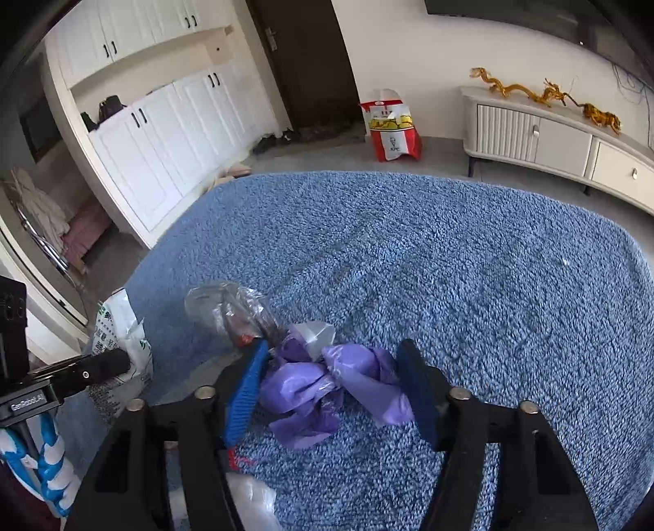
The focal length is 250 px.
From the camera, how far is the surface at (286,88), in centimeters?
The surface at (286,88) sits about 181 centimeters away.
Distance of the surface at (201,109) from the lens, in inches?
Looks like 55 inches.
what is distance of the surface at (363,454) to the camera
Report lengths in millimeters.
Its depth is about 99 millimeters.
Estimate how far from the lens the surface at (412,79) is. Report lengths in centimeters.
It's 94 centimeters away.
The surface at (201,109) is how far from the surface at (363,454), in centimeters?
Approximately 214 centimeters.
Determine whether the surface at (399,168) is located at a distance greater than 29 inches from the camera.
Yes
